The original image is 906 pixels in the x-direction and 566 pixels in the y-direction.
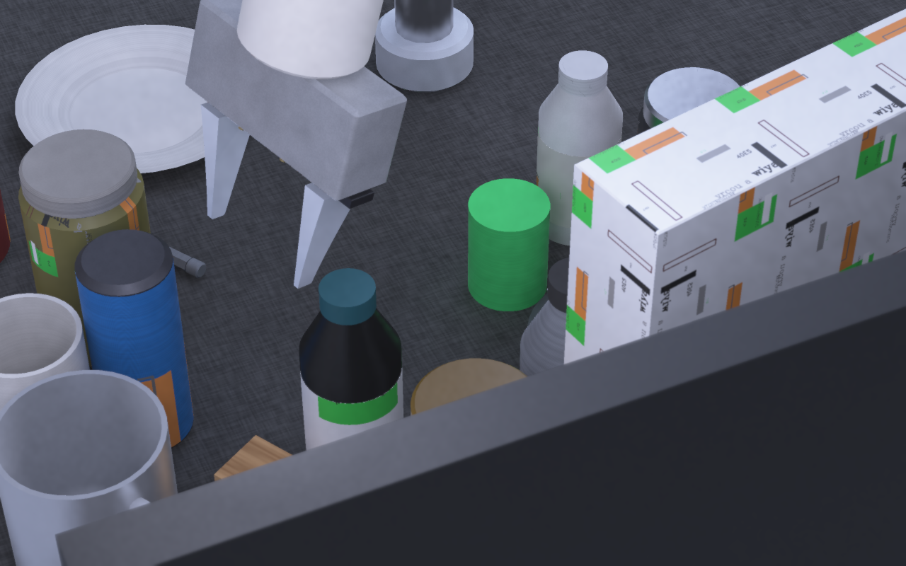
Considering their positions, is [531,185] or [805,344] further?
[531,185]

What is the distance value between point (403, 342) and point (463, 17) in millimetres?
297

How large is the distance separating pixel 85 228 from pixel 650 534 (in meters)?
0.611

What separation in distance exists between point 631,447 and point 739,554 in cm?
8.0

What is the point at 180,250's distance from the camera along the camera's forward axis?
4.227 ft

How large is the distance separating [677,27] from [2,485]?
663mm

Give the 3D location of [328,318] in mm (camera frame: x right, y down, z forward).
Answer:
(-65, 19, 1049)

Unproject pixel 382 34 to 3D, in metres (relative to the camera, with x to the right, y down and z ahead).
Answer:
(-0.049, -0.174, 1.402)

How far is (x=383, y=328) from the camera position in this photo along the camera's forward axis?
3.495 ft

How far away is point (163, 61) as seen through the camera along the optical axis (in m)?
1.426

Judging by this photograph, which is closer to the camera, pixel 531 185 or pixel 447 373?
pixel 447 373

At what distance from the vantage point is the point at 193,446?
1164 millimetres

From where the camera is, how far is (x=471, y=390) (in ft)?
3.236

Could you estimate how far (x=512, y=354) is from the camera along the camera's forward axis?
121.9cm

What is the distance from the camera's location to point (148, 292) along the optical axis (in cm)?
107.3

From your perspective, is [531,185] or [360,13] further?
[531,185]

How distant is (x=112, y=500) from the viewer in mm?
1008
